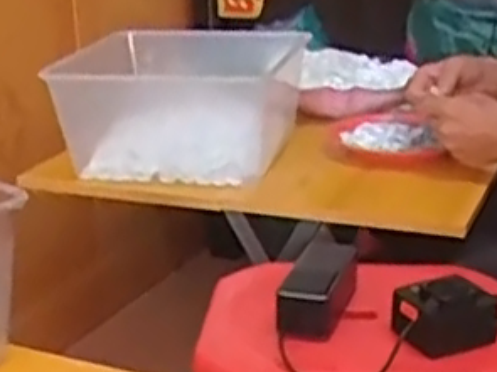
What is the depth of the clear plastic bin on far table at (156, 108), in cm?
128.3
